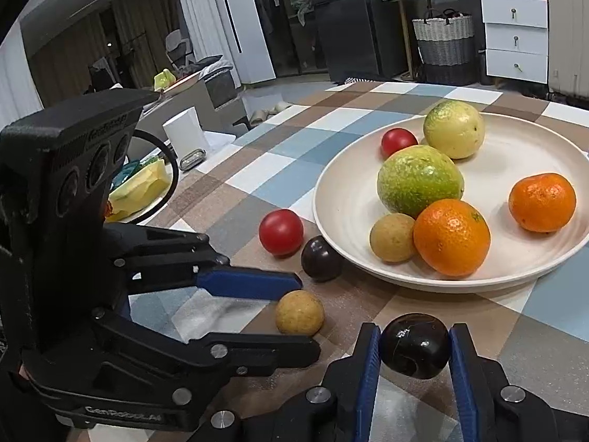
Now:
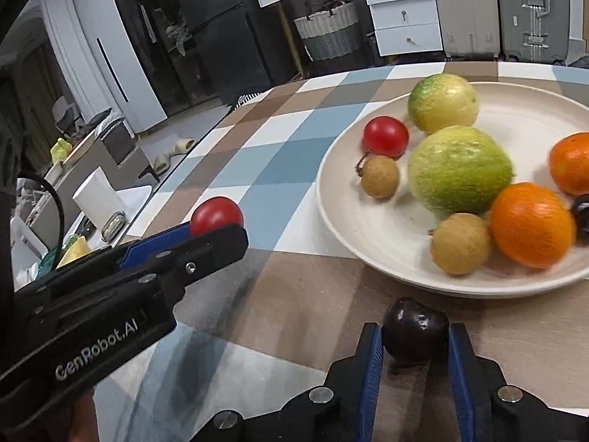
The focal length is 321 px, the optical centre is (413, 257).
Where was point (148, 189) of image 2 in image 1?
[232, 138]
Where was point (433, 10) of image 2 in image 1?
[544, 42]
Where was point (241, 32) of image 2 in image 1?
[361, 18]
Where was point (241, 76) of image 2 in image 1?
[352, 59]
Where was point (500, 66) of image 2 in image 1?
[550, 106]
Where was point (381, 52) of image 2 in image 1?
[488, 72]
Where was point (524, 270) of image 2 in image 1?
[436, 273]
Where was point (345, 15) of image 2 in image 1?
[461, 27]
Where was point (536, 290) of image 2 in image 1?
[412, 283]
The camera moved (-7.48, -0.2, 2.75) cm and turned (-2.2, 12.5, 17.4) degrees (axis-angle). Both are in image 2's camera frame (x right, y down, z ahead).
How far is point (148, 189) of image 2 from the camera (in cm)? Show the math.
Match in image 1: (232, 138)
Lens distortion: too large to triangulate
Estimated depth ≈ 50.1 cm
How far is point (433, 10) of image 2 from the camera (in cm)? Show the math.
Match in image 1: (544, 42)
Lens distortion: too large to triangulate
Estimated depth ≈ 121.4 cm
